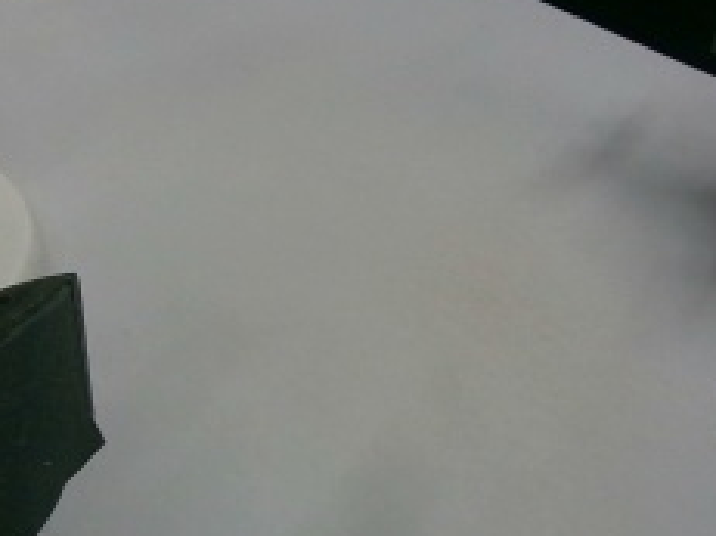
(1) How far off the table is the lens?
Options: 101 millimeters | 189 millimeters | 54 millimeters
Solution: 189 millimeters
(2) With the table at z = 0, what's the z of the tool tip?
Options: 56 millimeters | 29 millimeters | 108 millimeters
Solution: 108 millimeters
